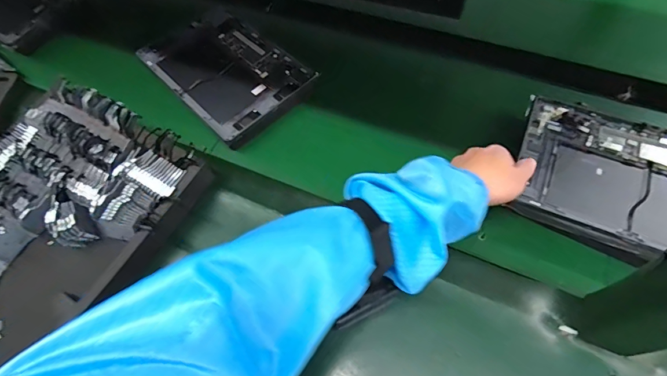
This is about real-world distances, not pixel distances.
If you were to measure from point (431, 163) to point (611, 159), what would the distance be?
266mm

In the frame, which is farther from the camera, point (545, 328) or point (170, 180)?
point (170, 180)

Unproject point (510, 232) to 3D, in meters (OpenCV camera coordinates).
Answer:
(0.201, 0.050, 0.445)

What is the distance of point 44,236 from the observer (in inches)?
18.37

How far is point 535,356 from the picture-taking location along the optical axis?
1.243 ft

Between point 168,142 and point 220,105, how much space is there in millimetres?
99

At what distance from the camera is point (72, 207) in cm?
45.0

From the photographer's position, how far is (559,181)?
452 millimetres

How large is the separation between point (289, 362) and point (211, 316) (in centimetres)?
8.3

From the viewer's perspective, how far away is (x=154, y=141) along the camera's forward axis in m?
0.482

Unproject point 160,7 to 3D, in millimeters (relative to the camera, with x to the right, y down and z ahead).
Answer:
(-459, -478, 1002)

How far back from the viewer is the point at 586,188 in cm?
44.7

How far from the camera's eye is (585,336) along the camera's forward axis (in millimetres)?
382

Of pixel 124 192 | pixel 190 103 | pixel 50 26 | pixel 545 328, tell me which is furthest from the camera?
pixel 50 26

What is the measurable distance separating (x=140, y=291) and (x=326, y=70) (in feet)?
2.261

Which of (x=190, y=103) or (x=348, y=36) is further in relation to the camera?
(x=348, y=36)

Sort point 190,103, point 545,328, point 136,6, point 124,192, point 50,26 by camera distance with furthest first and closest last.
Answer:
point 136,6, point 50,26, point 190,103, point 124,192, point 545,328

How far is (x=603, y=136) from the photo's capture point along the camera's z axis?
1.562 ft

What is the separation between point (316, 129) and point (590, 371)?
433mm

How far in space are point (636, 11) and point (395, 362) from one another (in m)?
0.769

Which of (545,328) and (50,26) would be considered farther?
(50,26)

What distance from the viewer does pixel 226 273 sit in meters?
0.246

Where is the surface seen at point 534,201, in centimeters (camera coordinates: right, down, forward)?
(22.7, 1.5, 44.3)
